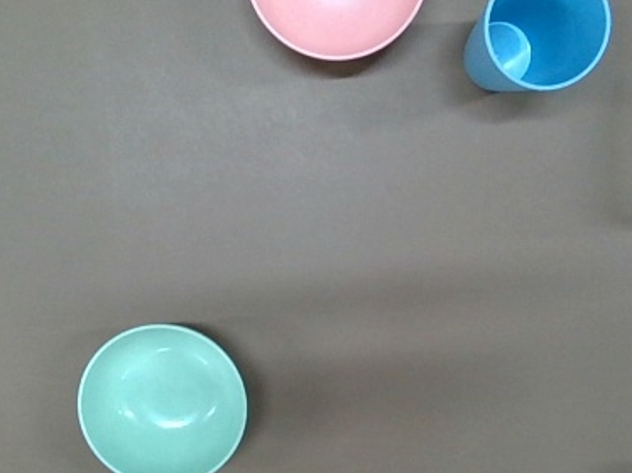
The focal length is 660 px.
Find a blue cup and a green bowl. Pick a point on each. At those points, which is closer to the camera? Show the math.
Blue cup: pixel (541, 32), depth ≈ 50.4 cm
Green bowl: pixel (163, 396), depth ≈ 56.6 cm
Depths: 50.4 < 56.6
Answer: blue cup
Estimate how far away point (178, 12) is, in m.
0.533
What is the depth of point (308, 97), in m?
0.540
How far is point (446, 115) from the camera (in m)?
0.540
